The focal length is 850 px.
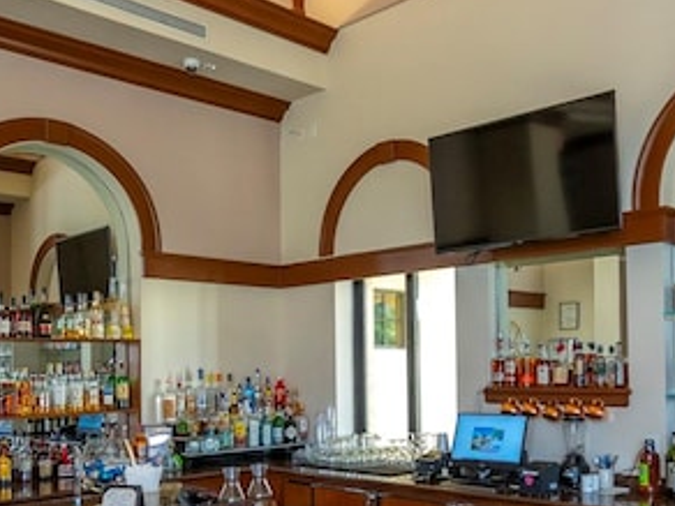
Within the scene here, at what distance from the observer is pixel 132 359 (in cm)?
581

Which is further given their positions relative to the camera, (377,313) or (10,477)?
(377,313)

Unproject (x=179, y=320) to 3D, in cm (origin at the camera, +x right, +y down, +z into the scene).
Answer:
(-110, 48, 606)

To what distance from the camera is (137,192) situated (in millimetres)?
5890

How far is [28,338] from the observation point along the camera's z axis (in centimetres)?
533

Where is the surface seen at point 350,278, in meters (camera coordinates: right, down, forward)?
(0.10, 0.19, 6.08)

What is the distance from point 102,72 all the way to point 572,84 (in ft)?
9.95

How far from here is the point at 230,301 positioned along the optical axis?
6378mm

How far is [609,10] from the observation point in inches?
184

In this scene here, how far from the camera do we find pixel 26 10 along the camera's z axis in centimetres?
511

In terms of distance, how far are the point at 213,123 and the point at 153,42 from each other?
93cm

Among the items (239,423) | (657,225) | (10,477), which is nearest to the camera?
(657,225)

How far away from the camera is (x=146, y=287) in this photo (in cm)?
590

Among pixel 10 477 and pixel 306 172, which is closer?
pixel 10 477

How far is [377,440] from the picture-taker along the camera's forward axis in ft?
18.9

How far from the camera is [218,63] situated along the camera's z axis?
5.97 meters

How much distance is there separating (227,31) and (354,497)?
10.4 feet

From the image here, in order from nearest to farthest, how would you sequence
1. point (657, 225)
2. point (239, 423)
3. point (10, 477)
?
point (657, 225), point (10, 477), point (239, 423)

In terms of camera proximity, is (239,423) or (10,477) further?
(239,423)

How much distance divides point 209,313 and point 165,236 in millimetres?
642

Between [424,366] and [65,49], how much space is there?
10.6 ft

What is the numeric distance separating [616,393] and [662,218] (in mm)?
952

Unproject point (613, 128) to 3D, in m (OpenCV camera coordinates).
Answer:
(1.44, -0.65, 4.39)
